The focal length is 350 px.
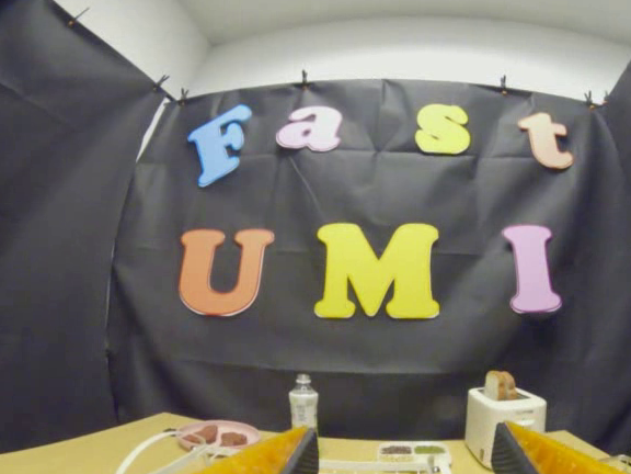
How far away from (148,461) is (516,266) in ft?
3.682

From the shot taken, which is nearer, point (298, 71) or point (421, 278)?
point (421, 278)

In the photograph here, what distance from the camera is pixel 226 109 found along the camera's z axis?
1.318 meters

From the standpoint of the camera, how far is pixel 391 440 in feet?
2.612

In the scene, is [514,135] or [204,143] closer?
[514,135]

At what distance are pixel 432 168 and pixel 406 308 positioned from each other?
0.508 m

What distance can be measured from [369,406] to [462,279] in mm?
489

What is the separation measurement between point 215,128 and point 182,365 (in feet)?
3.145

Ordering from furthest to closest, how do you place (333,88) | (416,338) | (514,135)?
(333,88) > (514,135) > (416,338)

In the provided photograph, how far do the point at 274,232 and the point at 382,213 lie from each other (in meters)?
0.331

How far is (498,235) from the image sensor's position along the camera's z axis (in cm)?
94.7

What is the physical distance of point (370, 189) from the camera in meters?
1.064

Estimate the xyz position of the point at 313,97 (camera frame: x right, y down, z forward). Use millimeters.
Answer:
(-40, -610, 1251)

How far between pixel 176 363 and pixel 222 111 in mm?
1061

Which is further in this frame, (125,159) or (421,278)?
(125,159)

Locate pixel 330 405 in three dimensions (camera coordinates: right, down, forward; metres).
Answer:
(0.019, 0.521, 0.867)

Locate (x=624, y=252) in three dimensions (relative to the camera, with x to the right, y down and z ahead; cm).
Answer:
(96.3, 1.5, 80.3)

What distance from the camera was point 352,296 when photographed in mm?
968

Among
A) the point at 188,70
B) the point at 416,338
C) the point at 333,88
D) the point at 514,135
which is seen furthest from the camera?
the point at 188,70

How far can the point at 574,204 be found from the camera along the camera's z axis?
0.904 metres

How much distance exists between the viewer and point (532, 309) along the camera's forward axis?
33.39 inches

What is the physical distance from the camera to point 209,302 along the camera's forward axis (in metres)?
1.040

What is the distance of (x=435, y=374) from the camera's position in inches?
33.12
